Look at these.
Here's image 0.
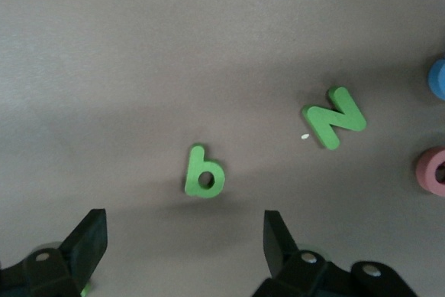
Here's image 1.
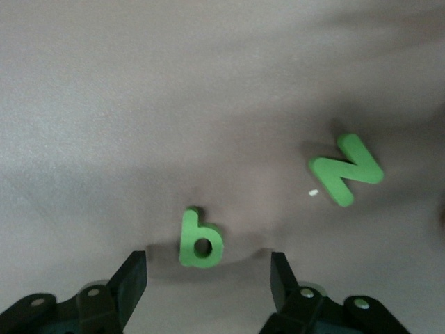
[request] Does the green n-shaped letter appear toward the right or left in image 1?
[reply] Right
